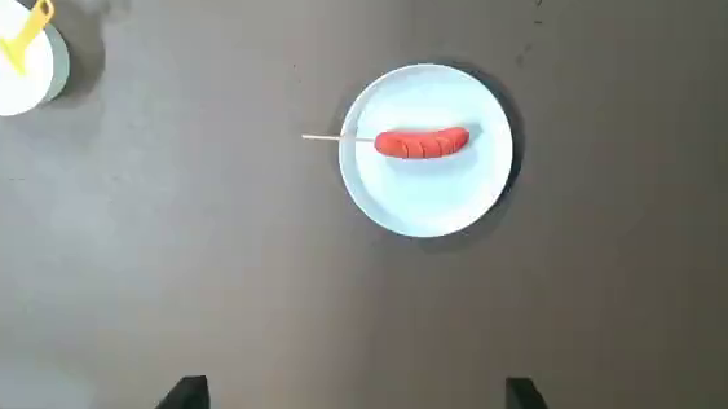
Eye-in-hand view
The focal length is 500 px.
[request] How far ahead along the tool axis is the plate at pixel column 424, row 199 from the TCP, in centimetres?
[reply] 40.8
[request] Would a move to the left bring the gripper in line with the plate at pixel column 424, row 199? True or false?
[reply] False
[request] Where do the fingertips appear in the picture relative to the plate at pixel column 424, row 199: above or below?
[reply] Below
